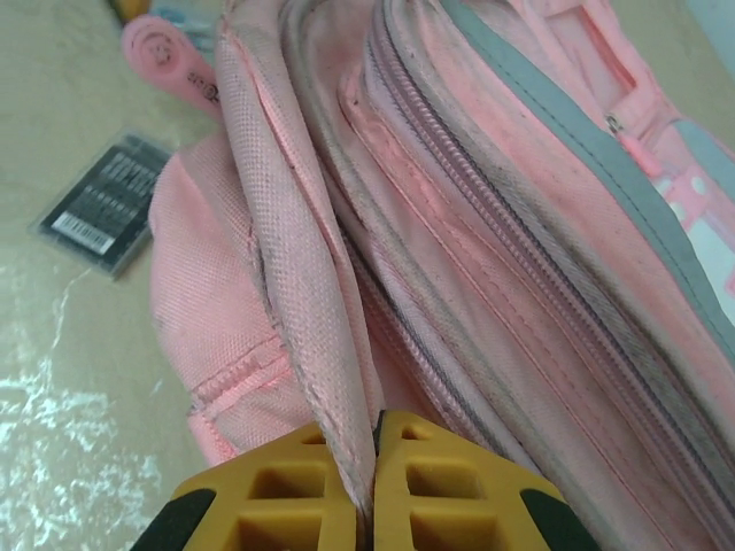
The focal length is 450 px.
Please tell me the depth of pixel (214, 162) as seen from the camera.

About 11.2 cm from the camera.

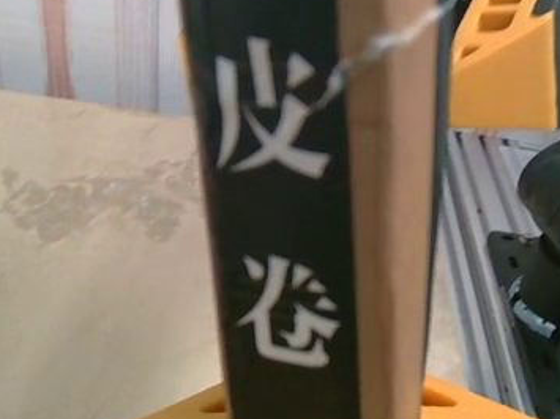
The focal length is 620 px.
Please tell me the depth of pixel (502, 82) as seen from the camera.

About 16.4 cm from the camera.

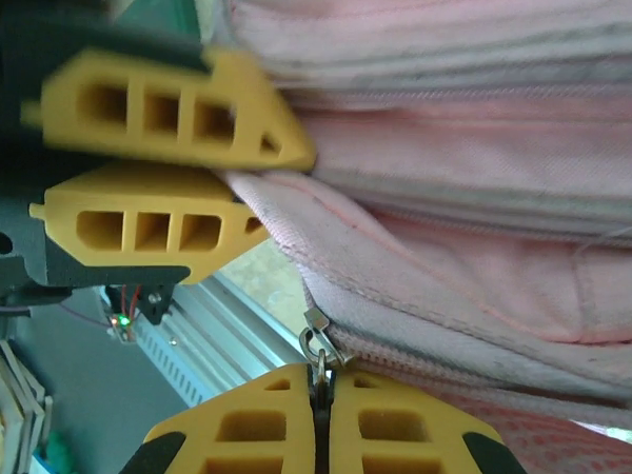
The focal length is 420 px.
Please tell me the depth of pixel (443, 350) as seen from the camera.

About 8.6 cm from the camera.

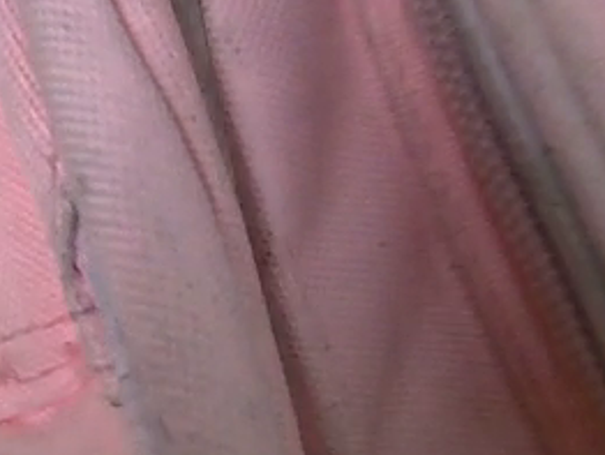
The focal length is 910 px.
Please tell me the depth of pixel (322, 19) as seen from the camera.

About 10.7 cm from the camera.

